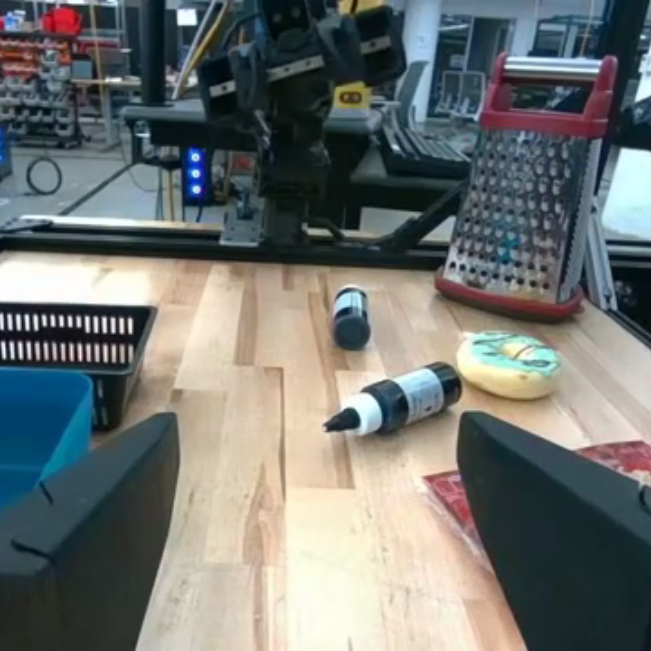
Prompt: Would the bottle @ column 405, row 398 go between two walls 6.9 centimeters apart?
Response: Yes.

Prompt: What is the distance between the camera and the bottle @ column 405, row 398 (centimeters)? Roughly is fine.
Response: It's roughly 41 centimeters from the lens.

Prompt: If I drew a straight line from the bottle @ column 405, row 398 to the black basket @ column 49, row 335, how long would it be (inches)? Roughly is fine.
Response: Roughly 11 inches.

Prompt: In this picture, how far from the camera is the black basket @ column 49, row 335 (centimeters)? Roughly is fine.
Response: Somewhere near 47 centimeters.

